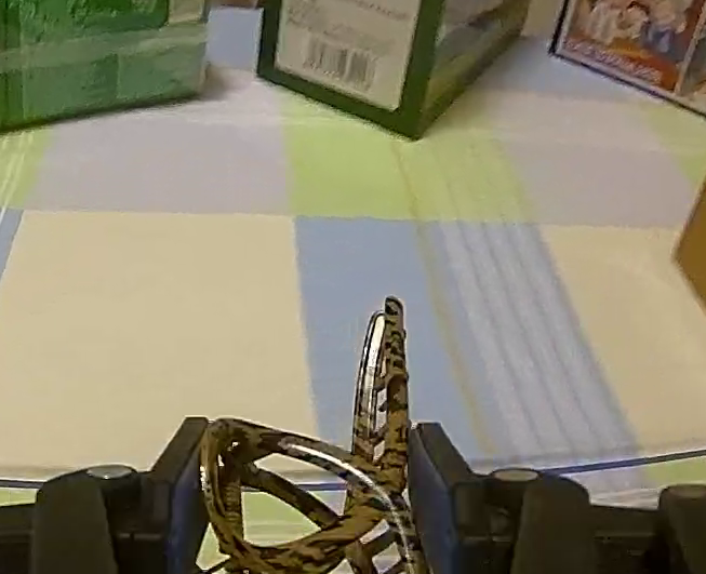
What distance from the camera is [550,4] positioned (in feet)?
2.35

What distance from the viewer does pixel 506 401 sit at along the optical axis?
360mm

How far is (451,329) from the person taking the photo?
39.0cm

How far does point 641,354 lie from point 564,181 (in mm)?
157

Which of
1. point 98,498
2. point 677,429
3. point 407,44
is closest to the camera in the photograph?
point 98,498

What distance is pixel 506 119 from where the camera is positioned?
1.858 feet

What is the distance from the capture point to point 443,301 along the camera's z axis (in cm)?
40.4

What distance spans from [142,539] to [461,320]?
30.7 cm

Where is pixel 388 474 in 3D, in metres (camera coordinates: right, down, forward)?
(0.007, 0.035, 0.148)

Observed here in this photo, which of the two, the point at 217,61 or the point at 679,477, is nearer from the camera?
the point at 679,477

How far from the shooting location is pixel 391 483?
0.482 feet

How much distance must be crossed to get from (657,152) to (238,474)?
512 millimetres

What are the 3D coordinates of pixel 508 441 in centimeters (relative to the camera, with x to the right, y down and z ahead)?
(6.7, 6.7, 34.1)

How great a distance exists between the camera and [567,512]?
0.307 ft

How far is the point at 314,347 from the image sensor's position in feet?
1.20

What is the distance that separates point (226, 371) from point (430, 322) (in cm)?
10.5

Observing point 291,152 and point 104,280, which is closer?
point 104,280

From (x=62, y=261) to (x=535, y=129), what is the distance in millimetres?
348

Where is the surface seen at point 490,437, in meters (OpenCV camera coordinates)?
(0.059, 0.065, 0.342)

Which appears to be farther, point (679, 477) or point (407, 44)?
point (407, 44)

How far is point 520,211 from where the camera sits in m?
0.48

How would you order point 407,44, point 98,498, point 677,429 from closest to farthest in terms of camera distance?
point 98,498
point 677,429
point 407,44

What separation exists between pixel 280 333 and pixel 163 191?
0.398 feet
